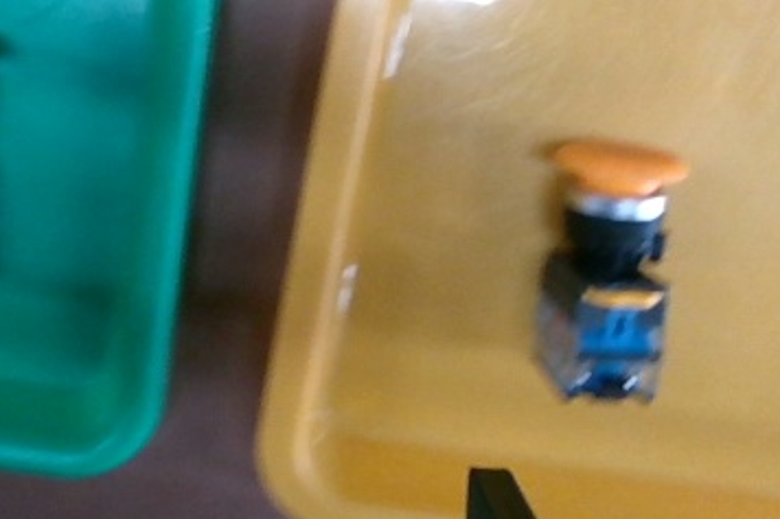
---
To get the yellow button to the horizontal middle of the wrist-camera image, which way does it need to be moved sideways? Left
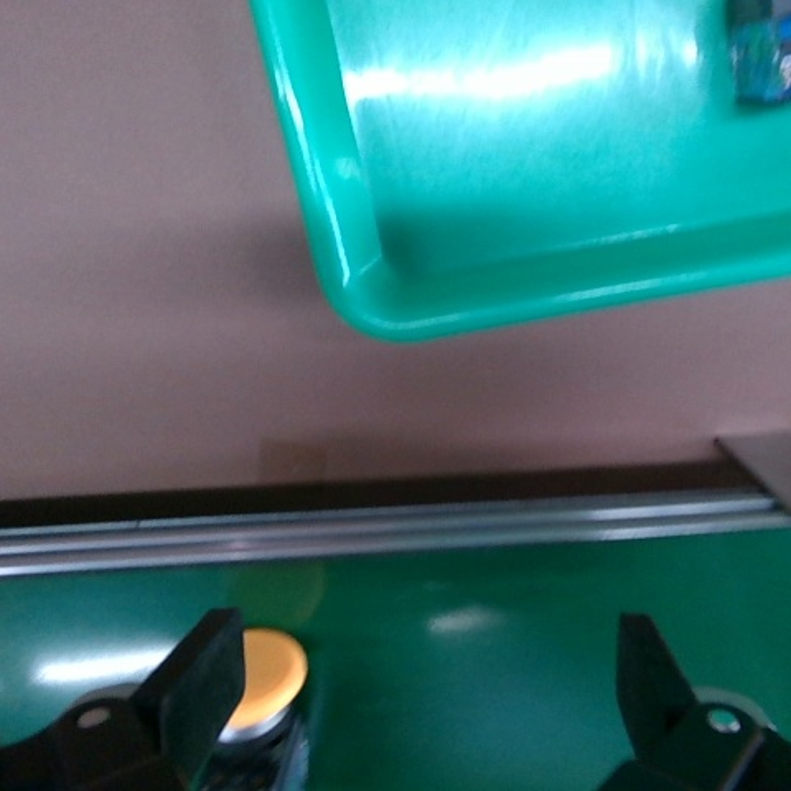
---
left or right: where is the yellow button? Left
